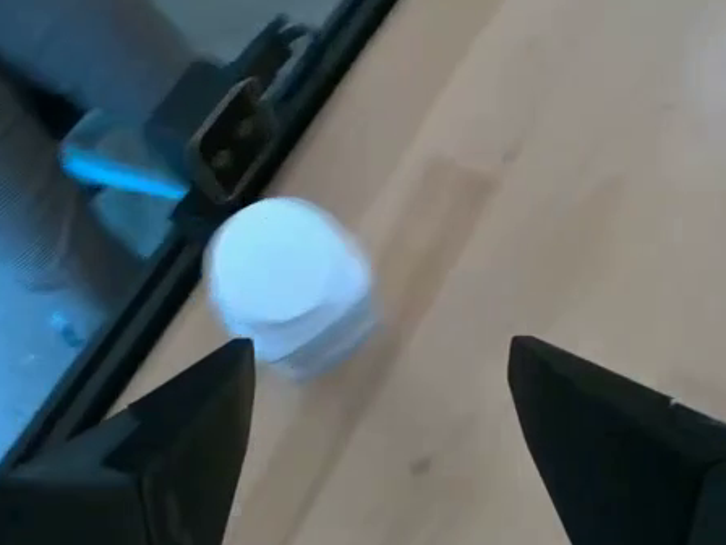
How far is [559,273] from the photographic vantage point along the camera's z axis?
9.04 inches

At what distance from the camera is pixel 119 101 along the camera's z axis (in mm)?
509

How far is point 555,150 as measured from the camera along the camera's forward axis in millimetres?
250

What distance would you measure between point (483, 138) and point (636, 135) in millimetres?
69

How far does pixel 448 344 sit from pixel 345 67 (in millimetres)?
161

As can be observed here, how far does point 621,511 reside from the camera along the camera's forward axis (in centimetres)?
7.8

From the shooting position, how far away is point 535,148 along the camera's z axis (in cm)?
25.2

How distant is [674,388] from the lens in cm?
20.8

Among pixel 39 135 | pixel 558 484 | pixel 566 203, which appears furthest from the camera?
pixel 39 135

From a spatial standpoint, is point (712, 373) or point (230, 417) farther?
point (712, 373)

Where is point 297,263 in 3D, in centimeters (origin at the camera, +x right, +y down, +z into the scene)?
(-1.9, -0.3, 15.2)

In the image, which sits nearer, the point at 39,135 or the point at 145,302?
the point at 145,302

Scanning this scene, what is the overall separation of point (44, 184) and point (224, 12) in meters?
0.824

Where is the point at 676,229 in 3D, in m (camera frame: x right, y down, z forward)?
(0.135, -0.019, 0.231)

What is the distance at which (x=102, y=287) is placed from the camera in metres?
0.557

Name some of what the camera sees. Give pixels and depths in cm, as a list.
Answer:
- black frame rail (172, 283): 24.5 cm

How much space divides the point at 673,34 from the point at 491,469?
0.229 metres

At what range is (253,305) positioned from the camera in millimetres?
150
